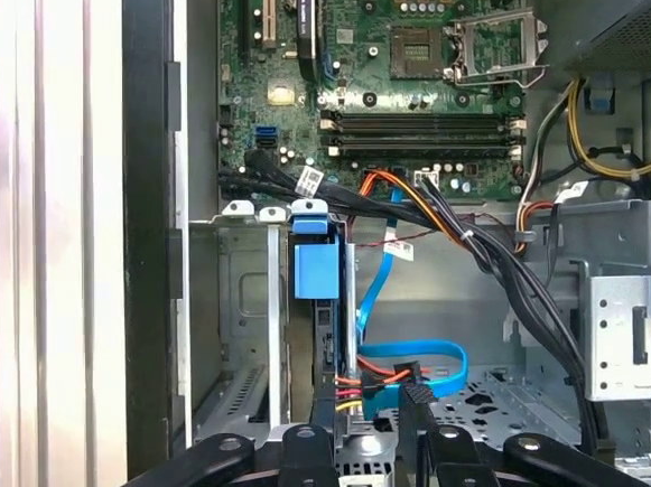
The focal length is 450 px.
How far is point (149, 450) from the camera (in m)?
0.19
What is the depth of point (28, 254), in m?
0.36
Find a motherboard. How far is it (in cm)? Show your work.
Position in the image: (362, 64)
Opposite edges: (220, 79), (530, 79)
Span in pixels = 530 - 220 = 310 px
Physical span: about 24.3 cm
Depth = focal length * physical span / span in pixels = 450 * 24.3 / 310 = 35.3 cm
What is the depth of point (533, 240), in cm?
32.7
